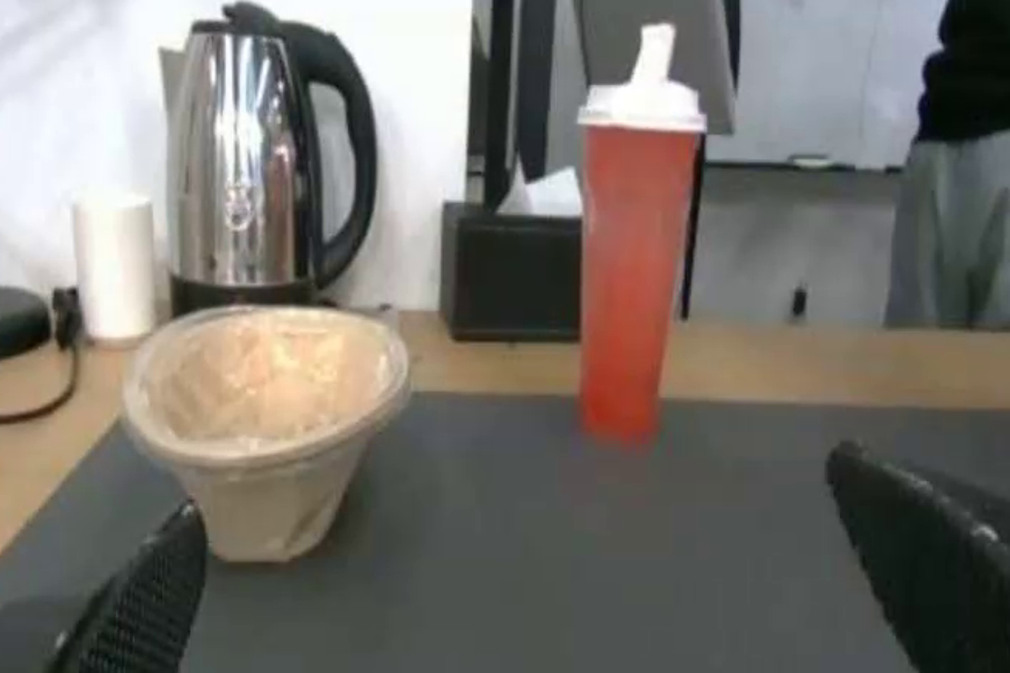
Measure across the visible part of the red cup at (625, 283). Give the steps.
Real size ~ 6.4 cm
Edges: (582, 281), (674, 287)
Size in pixels = sqrt((674 - 582)**2 + (287 - 281)**2) = 92 px
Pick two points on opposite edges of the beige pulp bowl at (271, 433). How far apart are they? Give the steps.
Real size ~ 11.1 cm
Edges: (130, 433), (373, 433)
Size in pixels = 373 - 130 = 243 px
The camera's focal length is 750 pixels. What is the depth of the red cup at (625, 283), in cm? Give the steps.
Distance from the camera = focal length * real size / size in pixels = 750 * 6.4 / 92 = 52.2 cm
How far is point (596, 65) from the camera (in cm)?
197.4
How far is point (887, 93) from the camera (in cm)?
259.0
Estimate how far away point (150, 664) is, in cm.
9.7
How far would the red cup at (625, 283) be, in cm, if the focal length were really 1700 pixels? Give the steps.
Distance from the camera = focal length * real size / size in pixels = 1700 * 6.4 / 92 = 118.3 cm
